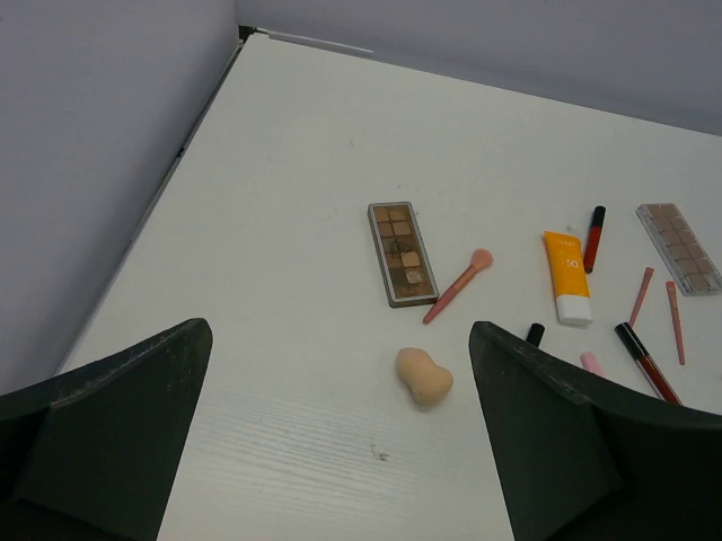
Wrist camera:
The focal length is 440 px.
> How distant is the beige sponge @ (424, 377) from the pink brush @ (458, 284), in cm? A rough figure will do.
~12 centimetres
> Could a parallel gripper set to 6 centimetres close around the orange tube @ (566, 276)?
yes
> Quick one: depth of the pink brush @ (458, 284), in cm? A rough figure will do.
~46 centimetres
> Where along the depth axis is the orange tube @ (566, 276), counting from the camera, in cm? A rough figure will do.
~47 centimetres
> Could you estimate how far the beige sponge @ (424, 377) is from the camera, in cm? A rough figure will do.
~38 centimetres
